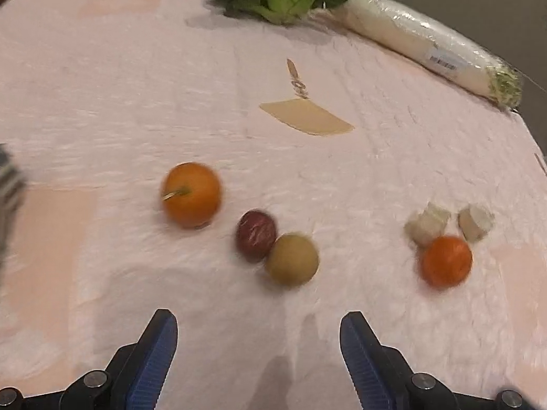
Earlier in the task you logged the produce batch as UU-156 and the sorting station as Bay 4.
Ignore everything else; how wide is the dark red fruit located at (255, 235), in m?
approximately 0.022 meters
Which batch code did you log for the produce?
UU-156
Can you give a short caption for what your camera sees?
Small round produce and pale pieces lie on a light cloth, with a wrapped long white vegetable behind.
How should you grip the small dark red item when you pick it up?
Gently, without squeezing hard
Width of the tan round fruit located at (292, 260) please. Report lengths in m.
approximately 0.025 meters
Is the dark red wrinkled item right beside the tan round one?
Yes, the dark red item is right beside the tan round one.
